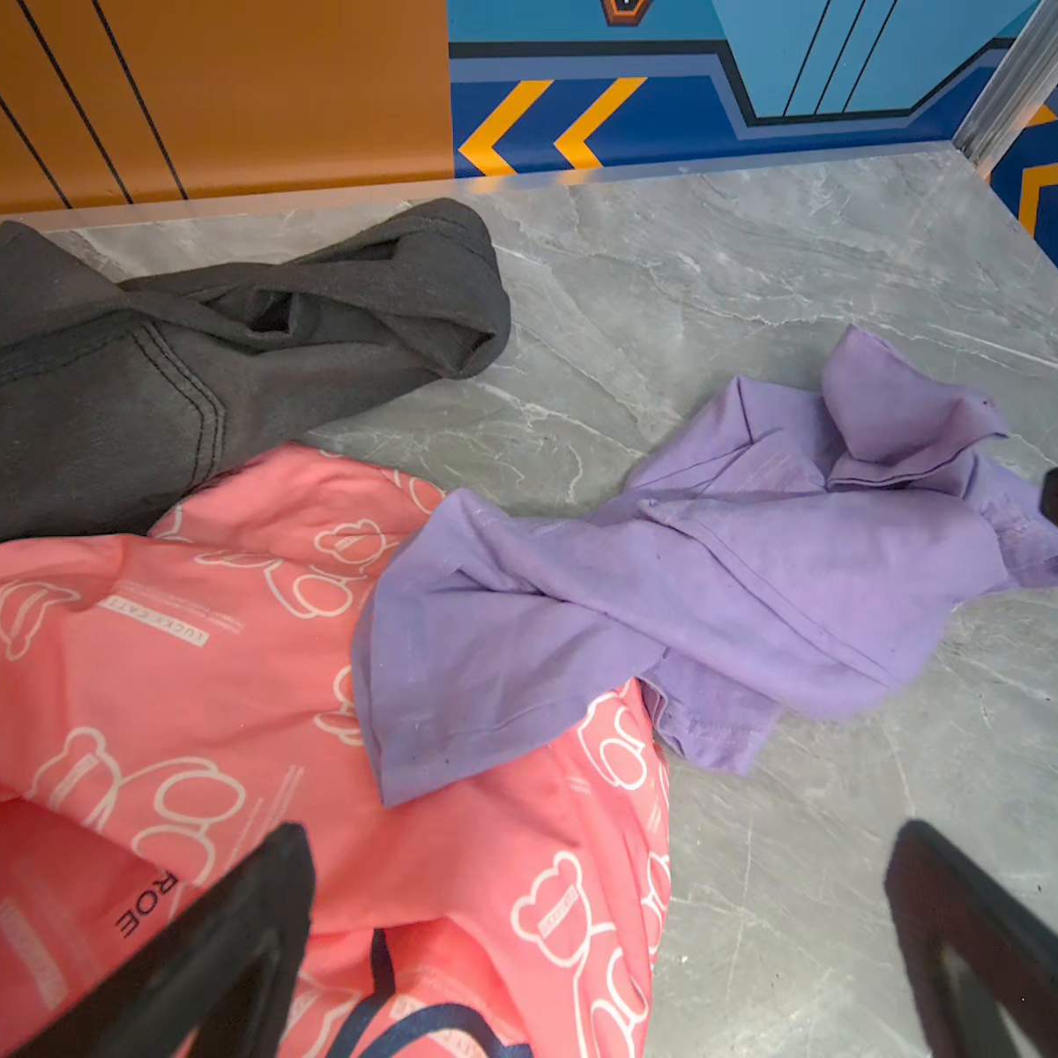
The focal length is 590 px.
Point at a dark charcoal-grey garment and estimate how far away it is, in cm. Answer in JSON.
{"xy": [6, 398], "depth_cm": 27.3}
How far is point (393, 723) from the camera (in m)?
0.22
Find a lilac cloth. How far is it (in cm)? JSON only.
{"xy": [764, 582], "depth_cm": 31.4}
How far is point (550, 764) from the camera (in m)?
0.23
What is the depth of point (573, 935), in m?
0.19
